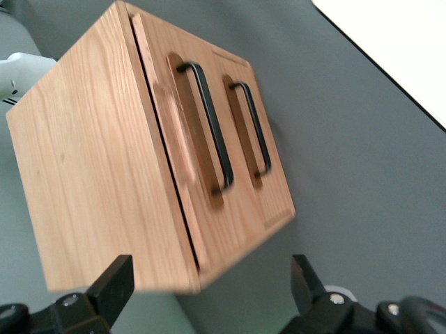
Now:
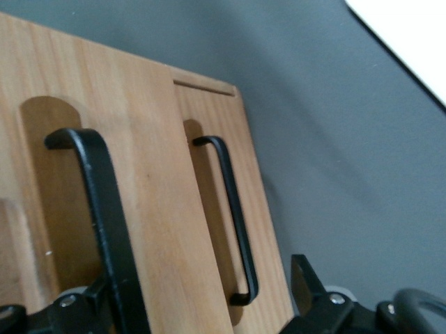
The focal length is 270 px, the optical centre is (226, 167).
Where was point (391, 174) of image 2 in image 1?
[348, 105]
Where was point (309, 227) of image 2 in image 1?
[301, 148]
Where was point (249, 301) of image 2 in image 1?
[265, 174]
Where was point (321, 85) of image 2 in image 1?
[303, 55]
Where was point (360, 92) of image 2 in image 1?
[326, 57]
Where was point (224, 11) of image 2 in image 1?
[237, 14]
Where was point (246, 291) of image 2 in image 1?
[263, 176]
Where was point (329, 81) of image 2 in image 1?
[307, 52]
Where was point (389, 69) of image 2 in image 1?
[341, 41]
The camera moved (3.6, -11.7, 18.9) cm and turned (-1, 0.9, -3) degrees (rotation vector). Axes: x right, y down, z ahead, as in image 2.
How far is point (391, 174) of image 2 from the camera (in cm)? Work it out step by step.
Same point in image 1: (348, 105)
Lens distortion: small
Without the rotation = (348, 105) rotated by (1, -0.9, 3) degrees = (347, 107)
Shift in y = 107 - 174 = -67 px
Pixels from centre = 107 - 167 = -60 px
Depth = (focal length * move down - pixels from centre * move ahead) / shift = (270 * (-11.7) - (-60) * 18.9) / (-67) = (-3159 - (-1134)) / (-67) = -2025 / (-67) = 30.2 cm
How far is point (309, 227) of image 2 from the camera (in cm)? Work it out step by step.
Same point in image 1: (301, 148)
Lens distortion: small
Without the rotation = (301, 148) rotated by (1, -0.9, 3) degrees = (298, 147)
Shift in y = 147 - 227 = -80 px
Pixels from centre = 147 - 167 = -20 px
Depth = (focal length * move down - pixels from centre * move ahead) / shift = (270 * (-11.7) - (-20) * 18.9) / (-80) = (-3159 - (-378)) / (-80) = -2781 / (-80) = 34.8 cm
